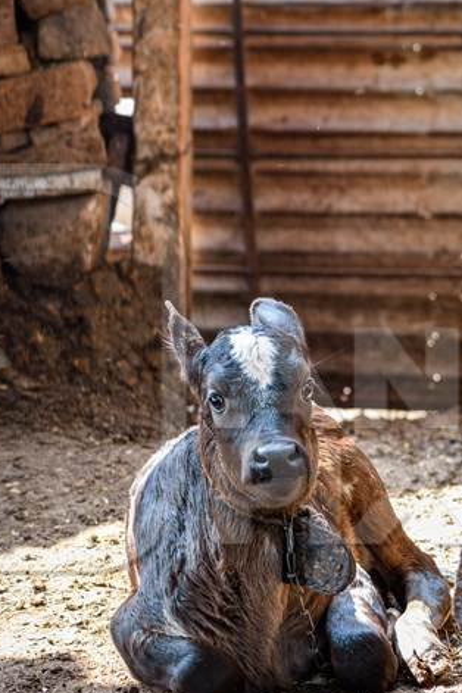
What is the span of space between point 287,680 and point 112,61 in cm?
689

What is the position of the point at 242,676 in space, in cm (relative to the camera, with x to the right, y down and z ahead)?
(4, 105, 822)

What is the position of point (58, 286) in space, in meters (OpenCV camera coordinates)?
(-0.99, -0.34, 14.71)

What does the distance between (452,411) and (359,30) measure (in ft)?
9.25

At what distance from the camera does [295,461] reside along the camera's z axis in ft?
25.0

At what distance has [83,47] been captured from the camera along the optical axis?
14.3m

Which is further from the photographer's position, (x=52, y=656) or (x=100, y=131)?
(x=100, y=131)

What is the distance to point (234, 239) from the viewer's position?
18.4 m

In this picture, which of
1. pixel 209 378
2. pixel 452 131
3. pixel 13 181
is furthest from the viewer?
pixel 452 131

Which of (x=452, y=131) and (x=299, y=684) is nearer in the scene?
(x=299, y=684)

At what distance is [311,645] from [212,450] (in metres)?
0.79

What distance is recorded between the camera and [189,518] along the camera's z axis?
8.81 m

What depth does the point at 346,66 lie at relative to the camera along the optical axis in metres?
17.9

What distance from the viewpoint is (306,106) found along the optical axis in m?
18.0

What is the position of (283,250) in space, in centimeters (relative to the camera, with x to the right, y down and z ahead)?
(37, -68, 1833)

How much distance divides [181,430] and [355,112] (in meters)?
4.36

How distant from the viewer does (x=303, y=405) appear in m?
8.19

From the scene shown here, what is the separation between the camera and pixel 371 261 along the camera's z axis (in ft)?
59.9

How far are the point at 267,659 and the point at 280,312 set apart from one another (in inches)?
47.3

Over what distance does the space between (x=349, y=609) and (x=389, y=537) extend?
137cm

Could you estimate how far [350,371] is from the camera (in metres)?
18.3

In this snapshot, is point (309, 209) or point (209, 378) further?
point (309, 209)

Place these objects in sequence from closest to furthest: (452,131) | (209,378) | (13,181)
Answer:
(209,378) → (13,181) → (452,131)
